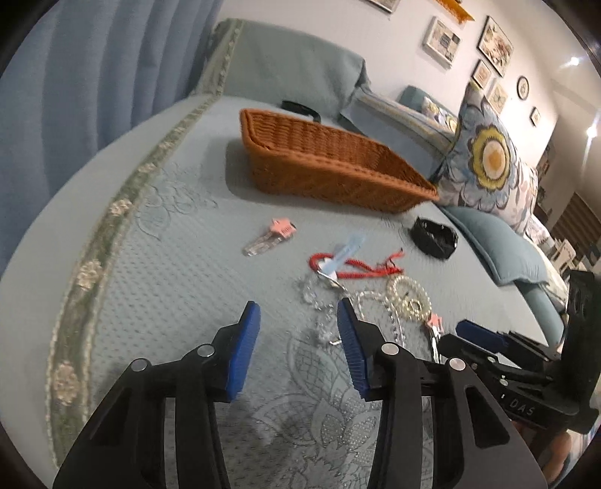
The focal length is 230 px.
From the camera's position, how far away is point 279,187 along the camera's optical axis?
0.249 metres

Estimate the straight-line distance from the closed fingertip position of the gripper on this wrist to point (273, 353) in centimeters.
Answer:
3.3

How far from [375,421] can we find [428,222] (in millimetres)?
284

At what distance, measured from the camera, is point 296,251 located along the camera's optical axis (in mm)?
203

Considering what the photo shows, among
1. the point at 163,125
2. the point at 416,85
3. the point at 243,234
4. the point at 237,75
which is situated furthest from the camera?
the point at 416,85

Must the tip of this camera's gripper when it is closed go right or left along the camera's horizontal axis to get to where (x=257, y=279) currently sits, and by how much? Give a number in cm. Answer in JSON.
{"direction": "left", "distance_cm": 3.2}

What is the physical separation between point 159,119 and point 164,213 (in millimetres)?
412

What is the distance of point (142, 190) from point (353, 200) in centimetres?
25.6

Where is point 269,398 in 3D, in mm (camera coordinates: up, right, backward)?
(-84, -17, -110)

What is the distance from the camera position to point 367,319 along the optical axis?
17.2cm

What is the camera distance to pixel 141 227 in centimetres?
16.6

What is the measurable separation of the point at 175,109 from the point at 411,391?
2.496 ft

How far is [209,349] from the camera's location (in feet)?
0.247

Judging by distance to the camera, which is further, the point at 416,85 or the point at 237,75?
the point at 416,85

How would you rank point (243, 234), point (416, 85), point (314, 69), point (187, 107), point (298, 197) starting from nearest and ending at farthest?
point (243, 234)
point (298, 197)
point (187, 107)
point (314, 69)
point (416, 85)

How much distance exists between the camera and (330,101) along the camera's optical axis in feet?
3.294

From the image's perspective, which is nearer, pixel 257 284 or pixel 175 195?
pixel 257 284

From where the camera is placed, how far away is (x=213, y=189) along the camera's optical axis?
0.767 feet

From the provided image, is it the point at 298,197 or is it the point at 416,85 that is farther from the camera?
the point at 416,85

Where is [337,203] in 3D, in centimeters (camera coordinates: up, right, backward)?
(5.9, 4.7, -29.2)

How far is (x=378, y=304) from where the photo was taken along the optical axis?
0.187 m

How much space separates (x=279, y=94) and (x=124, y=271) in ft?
3.620

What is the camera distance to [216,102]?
2.204ft

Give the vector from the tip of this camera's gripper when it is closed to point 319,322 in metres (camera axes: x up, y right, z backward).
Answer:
(-0.017, 0.013, -0.027)

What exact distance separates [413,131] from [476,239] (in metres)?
0.423

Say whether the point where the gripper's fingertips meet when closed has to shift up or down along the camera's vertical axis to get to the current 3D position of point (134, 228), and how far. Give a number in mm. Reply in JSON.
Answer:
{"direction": "up", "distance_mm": 52}

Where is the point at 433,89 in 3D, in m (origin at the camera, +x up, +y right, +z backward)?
(1.142, 0.951, -1.158)
